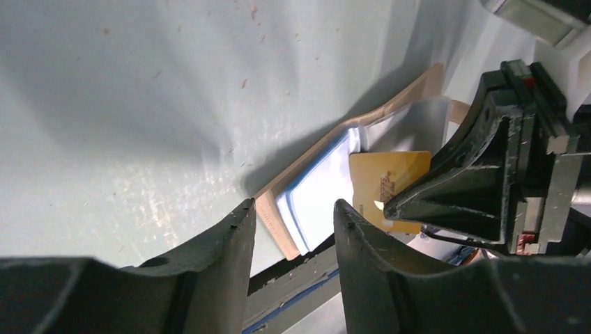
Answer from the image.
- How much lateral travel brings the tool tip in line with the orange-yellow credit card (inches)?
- Best guess: 2.6 inches to the right.
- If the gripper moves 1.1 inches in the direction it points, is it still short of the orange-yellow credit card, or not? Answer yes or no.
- yes
